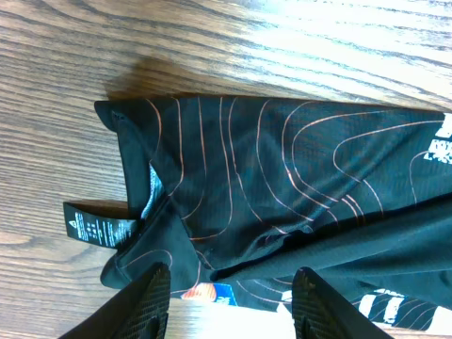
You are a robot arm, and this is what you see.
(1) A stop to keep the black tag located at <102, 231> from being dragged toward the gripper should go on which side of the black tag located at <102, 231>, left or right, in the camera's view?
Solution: Right
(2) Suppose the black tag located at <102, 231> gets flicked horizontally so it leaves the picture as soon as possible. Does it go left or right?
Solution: Left
